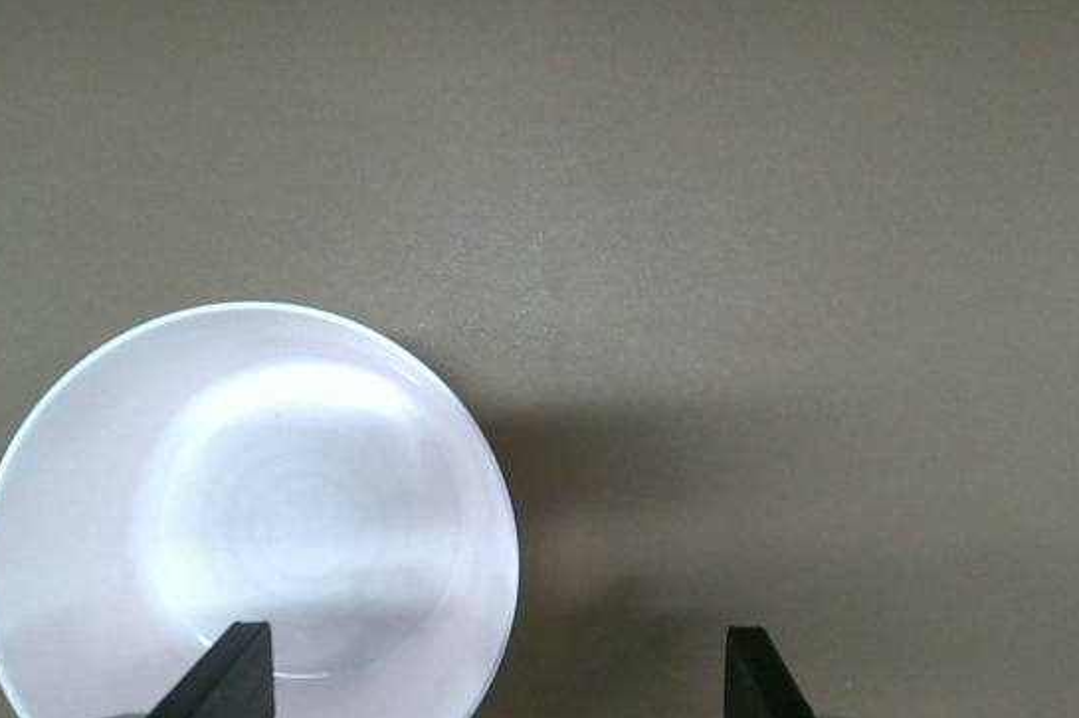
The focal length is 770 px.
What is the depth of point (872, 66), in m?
0.228
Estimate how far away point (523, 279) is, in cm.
22.0
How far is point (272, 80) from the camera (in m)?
0.219
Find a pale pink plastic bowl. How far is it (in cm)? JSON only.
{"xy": [250, 550], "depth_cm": 21.4}
